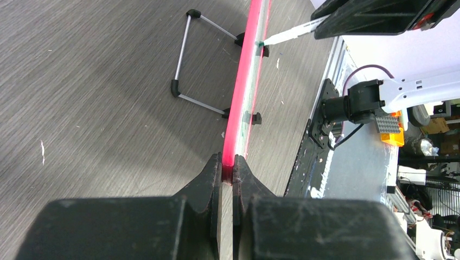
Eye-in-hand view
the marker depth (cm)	22.3
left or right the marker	right
